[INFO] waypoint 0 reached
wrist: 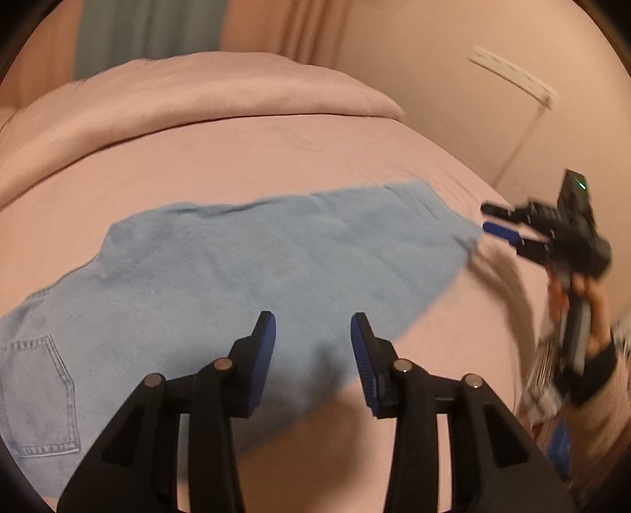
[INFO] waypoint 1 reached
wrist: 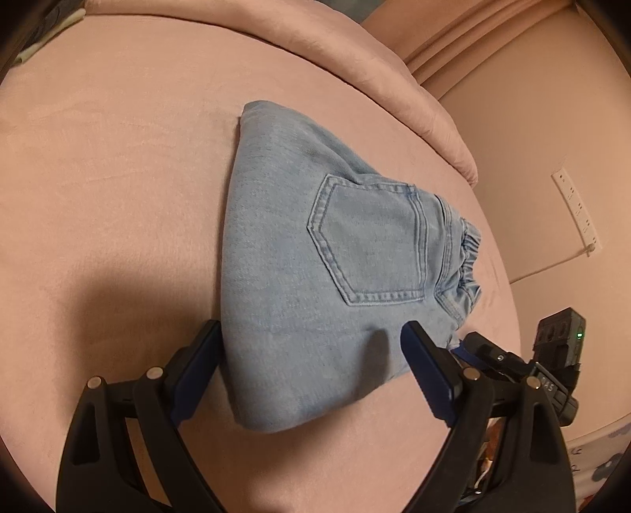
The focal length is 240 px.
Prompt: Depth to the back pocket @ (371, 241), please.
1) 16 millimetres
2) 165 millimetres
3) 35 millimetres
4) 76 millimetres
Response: 2

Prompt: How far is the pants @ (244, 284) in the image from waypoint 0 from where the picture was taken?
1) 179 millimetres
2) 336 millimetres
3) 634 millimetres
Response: 1

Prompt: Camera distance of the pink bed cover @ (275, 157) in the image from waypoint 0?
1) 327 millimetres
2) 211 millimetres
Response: 1

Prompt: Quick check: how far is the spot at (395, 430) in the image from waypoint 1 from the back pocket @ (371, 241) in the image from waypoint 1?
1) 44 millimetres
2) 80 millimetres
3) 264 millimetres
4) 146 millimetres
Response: 4

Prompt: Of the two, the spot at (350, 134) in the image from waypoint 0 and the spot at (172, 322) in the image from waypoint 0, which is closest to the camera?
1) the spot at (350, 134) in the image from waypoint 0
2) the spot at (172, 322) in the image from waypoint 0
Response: 2

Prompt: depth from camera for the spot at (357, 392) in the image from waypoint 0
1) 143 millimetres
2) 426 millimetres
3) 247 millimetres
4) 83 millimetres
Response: 1

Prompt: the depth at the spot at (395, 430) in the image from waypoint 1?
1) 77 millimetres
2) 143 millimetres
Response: 2

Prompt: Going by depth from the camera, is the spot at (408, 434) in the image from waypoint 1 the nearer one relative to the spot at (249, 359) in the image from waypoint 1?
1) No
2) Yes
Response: 1

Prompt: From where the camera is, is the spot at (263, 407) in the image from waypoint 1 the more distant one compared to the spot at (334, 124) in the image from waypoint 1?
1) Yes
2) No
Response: 2

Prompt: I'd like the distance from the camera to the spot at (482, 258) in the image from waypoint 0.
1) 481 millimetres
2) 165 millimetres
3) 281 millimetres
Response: 3

